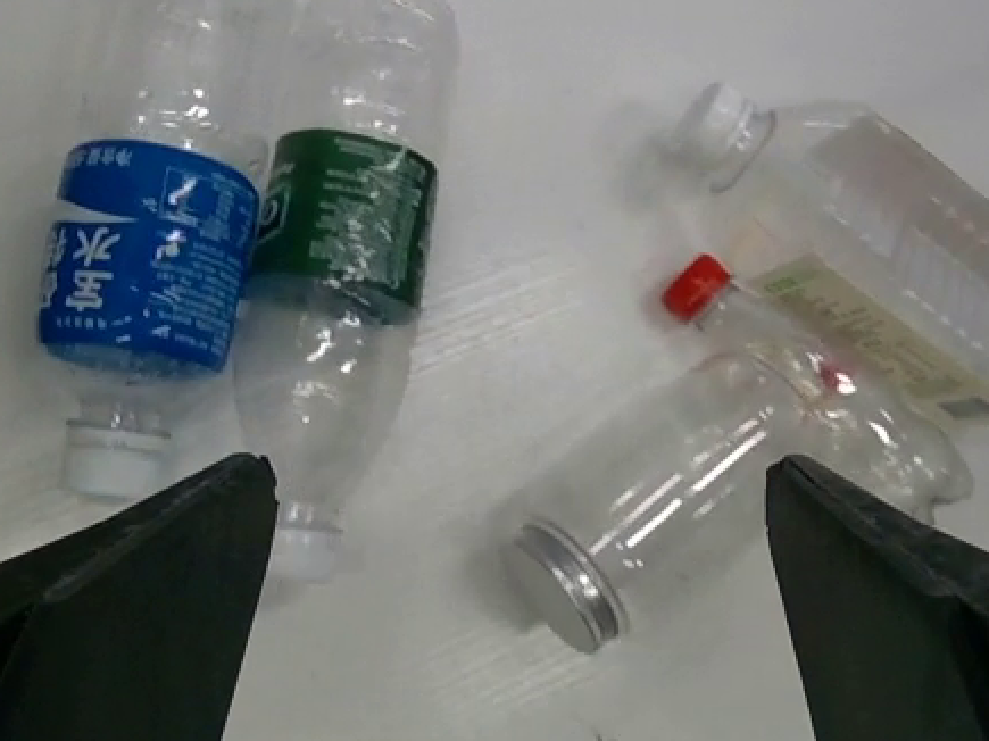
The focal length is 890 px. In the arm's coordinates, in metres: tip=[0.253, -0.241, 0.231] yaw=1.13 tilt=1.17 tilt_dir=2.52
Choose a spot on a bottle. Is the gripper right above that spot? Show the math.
Bottle: at (151, 237)
Where the gripper would land: (342, 535)
Offset right in the image ≈ -0.069 m
Offset up in the image ≈ 0.089 m
Image right, in the arm's axes = (cos(yaw), sin(yaw)) = (cos(1.13), sin(1.13)) = (0.427, 0.904)
Image up, in the arm's axes = (-sin(yaw), cos(yaw)) = (-0.904, 0.427)
Move = offset right · image right + offset up · image up = -0.069 · (0.427, 0.904) + 0.089 · (-0.904, 0.427) = (-0.110, -0.024) m
New position = tip + move = (0.253, -0.241) + (-0.110, -0.024) = (0.143, -0.265) m
Distance to move = √((-0.110)² + (-0.024)²) = 0.113 m
Lined up (within 0.02 m)? 0.113 ≥ 0.02, so no
